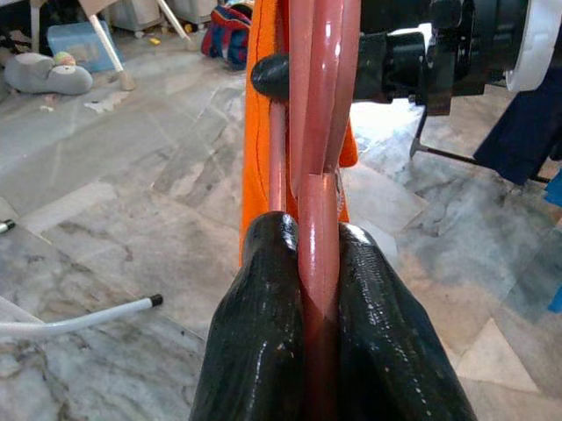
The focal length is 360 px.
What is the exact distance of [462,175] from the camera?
4.040 feet

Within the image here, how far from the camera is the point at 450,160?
129.4 cm

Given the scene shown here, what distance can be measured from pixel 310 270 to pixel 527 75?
0.547ft

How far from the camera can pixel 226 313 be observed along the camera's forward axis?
63 millimetres

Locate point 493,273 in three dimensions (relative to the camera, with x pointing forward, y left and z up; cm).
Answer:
(94.8, -56.1, -17.0)

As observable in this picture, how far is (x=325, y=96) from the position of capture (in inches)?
2.69

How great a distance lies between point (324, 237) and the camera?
2.74 inches

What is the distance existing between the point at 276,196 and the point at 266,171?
23 mm

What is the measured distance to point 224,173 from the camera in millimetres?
1209

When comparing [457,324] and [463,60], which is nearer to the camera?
[463,60]

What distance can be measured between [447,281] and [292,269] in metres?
0.97

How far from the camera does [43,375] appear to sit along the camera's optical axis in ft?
2.46

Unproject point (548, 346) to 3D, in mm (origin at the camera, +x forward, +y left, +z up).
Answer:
(816, -610, -314)

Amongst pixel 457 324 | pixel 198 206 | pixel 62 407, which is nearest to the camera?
pixel 62 407

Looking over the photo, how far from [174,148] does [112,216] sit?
362mm

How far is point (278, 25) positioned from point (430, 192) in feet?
3.68

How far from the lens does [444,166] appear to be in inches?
49.82

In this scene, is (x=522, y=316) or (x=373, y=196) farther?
(x=373, y=196)

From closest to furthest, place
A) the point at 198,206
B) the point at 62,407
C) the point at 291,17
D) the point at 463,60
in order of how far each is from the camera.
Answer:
the point at 291,17
the point at 463,60
the point at 62,407
the point at 198,206

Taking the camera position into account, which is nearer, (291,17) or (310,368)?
(310,368)

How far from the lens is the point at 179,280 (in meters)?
0.91

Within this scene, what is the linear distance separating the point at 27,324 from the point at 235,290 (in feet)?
2.56

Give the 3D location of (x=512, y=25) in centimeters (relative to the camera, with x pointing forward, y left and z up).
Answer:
(15.9, -10.3, 8.3)
